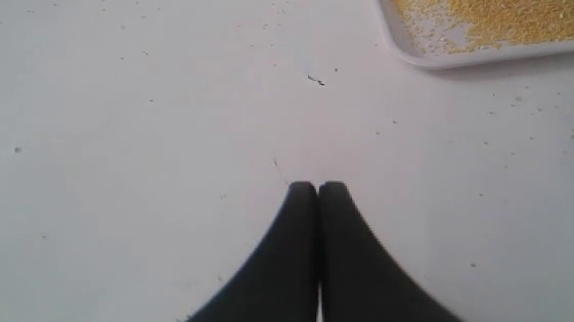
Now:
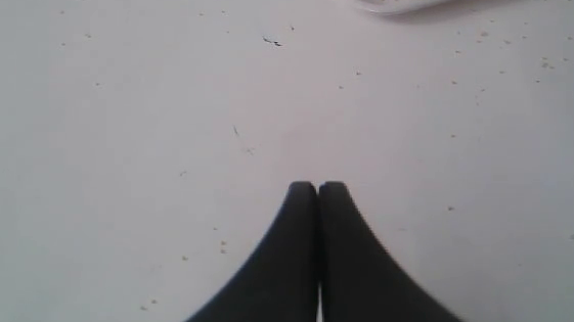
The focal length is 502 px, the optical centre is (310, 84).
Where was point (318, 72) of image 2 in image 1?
[357, 115]
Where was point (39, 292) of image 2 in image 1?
[83, 292]
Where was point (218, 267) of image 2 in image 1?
hidden
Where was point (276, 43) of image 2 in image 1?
[320, 82]
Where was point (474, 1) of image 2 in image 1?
[510, 65]
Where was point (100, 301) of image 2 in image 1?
[139, 308]
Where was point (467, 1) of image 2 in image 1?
[503, 64]
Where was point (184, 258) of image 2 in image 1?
[219, 278]
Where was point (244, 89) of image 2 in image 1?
[285, 123]
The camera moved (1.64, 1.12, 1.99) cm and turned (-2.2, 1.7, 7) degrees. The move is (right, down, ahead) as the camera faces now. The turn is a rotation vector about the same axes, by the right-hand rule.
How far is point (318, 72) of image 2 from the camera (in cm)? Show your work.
Same point in image 1: (357, 115)
Lens distortion: small
Without the rotation = (357, 115) rotated by (2.2, -1.7, -7) degrees = (344, 91)
Disparity in x = 344 - 318 = 26 px
Pixels from centre = 344 - 310 = 34 px
Depth = (focal length * move right - pixels from centre * move ahead) / disparity = (502 * 1.64 - 34 * 1.99) / 26 = (823.28 - 67.66) / 26 = 755.62 / 26 = 29.1 cm
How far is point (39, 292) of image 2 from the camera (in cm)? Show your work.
Same point in image 1: (83, 292)
Lens distortion: small
Without the rotation = (83, 292) rotated by (2.2, -1.7, -7) degrees = (95, 299)
Disparity in x = 95 - 39 = 56 px
Pixels from centre = 95 - 310 = -215 px
Depth = (focal length * move right - pixels from centre * move ahead) / disparity = (502 * 1.64 - (-215) * 1.99) / 56 = (823.28 - (-427.85)) / 56 = 1251.13 / 56 = 22.3 cm
